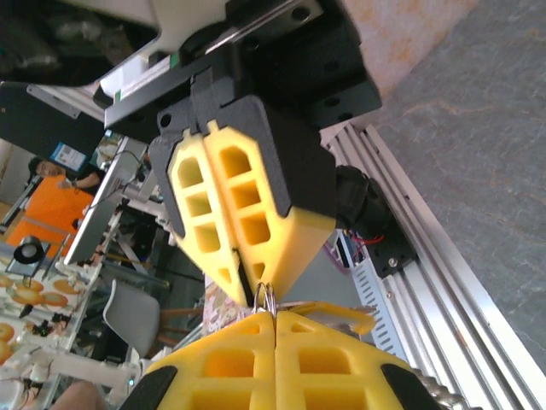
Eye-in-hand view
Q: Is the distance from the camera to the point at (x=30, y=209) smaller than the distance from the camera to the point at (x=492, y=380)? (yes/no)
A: no
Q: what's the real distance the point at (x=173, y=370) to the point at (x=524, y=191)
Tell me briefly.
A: Around 48.0 cm.
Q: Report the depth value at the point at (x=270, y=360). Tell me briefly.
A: Roughly 6.6 cm.
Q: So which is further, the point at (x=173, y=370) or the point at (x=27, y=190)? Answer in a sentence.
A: The point at (x=27, y=190) sits farther back.
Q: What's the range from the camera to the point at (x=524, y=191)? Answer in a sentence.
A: The point at (x=524, y=191) sits about 41.1 cm away.
